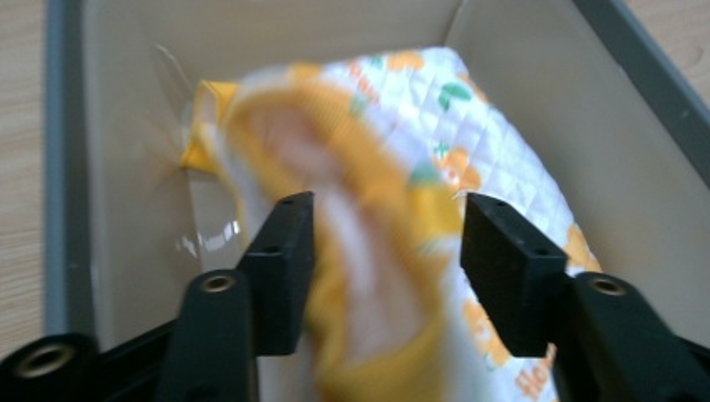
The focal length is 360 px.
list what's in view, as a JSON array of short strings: ["gray bin", "quilted floral fabric item with yellow trim", "black gripper fingers", "light wood surface"]
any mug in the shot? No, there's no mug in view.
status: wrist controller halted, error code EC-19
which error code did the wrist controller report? The wrist controller reported error code EC-19.
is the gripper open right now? Yes, it's open.
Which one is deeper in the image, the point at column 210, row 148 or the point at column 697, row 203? point at column 210, row 148
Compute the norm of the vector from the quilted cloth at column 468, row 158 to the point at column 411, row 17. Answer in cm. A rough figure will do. 10
